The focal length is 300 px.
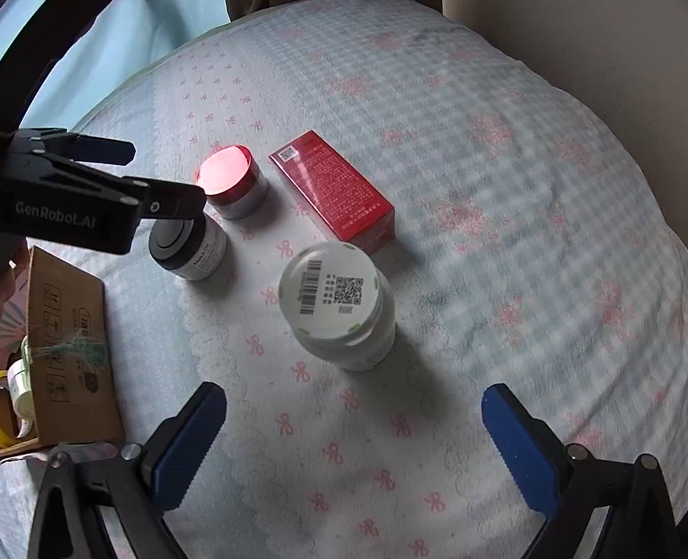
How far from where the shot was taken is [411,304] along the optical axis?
0.627 ft

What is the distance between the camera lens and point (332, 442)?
0.169 meters

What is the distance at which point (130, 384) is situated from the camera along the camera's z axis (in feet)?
0.663

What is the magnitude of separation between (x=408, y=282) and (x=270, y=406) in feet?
0.402

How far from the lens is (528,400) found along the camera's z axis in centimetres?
15.6

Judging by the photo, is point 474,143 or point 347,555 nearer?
point 347,555

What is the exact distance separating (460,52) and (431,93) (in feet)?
0.378

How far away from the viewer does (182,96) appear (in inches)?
12.49

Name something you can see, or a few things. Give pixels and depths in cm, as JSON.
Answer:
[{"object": "white bottle", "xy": [339, 304], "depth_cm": 9.6}]

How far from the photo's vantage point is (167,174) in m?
0.265

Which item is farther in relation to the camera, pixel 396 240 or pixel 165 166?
pixel 165 166

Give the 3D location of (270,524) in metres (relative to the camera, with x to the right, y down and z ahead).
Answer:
(-0.051, 0.165, 0.152)

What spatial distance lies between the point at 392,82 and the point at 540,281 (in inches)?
9.31

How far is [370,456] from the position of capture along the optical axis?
0.163 metres

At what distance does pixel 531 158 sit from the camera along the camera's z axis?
0.700ft

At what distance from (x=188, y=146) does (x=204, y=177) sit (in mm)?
108

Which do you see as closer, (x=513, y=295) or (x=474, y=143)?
(x=513, y=295)

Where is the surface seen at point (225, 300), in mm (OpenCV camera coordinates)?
(-88, 15, 214)
